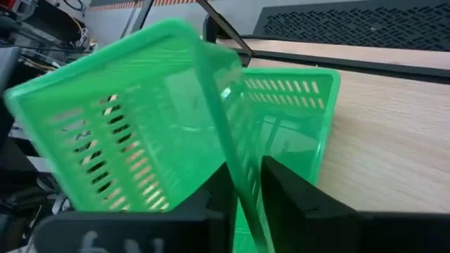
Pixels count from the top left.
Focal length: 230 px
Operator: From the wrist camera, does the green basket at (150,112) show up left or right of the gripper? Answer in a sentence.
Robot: To grasp the green basket at (150,112), the jaws have to slide left.
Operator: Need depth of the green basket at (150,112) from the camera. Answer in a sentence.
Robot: The distance between the lens and the green basket at (150,112) is 0.163 metres.
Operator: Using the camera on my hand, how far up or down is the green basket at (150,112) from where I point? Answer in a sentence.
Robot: To line the gripper up with the green basket at (150,112) in its own frame, it must move 0.009 metres up.
